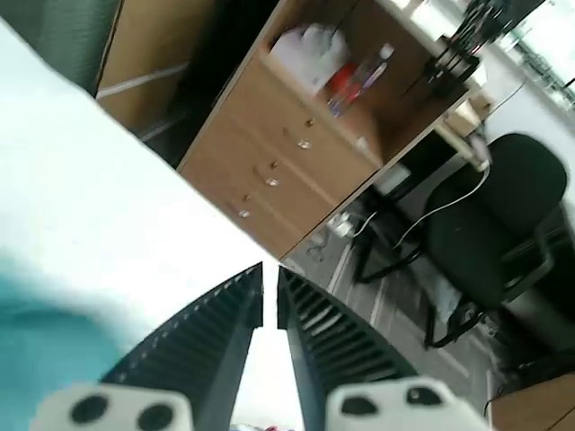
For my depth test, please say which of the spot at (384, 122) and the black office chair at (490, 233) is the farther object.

black office chair at (490, 233)

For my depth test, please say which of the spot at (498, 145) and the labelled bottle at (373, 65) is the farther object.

spot at (498, 145)

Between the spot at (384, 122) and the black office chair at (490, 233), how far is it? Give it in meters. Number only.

0.893

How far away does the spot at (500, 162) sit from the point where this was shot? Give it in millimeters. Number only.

1779

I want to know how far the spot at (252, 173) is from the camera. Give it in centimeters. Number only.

142.7

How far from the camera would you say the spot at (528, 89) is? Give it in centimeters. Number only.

174.5

